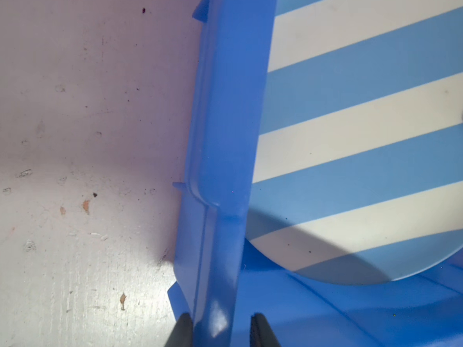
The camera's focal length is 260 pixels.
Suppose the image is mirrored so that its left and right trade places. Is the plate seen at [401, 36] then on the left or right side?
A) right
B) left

B

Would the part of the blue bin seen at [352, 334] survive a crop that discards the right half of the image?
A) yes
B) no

B

